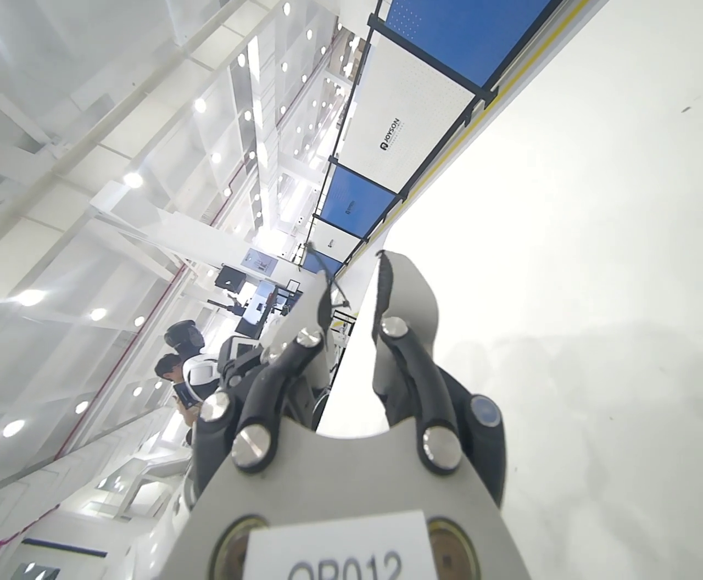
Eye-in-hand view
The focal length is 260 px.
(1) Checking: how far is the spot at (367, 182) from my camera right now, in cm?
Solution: From where the picture was taken, the spot at (367, 182) is about 314.6 cm away.
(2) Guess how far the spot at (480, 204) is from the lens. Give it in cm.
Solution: The distance between the lens and the spot at (480, 204) is 31.9 cm.
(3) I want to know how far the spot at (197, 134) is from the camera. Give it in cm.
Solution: The estimated depth of the spot at (197, 134) from the camera is 572.0 cm.
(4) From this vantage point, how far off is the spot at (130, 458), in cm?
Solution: The z-distance from the camera to the spot at (130, 458) is 604.1 cm.
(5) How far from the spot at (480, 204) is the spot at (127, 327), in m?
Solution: Measured point to point, the spot at (127, 327) and the spot at (480, 204) are 8.287 m apart.
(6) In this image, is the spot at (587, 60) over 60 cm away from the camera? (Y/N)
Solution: N
